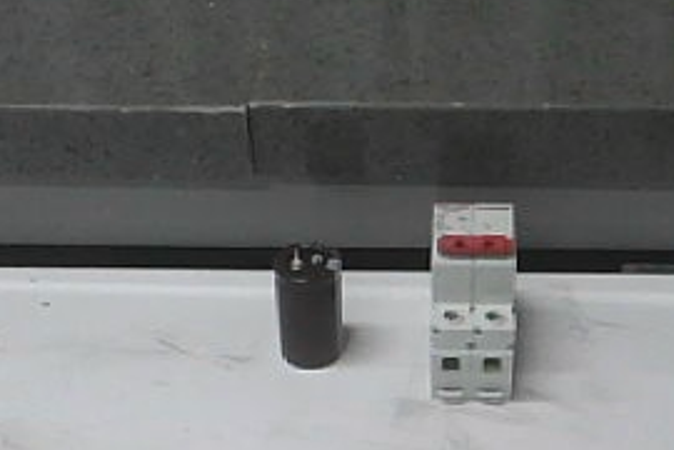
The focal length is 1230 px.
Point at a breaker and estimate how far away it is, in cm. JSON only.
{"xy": [475, 233], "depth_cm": 52.8}
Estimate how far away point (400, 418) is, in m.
0.54
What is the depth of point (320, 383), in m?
0.56
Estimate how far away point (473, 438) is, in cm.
52.6
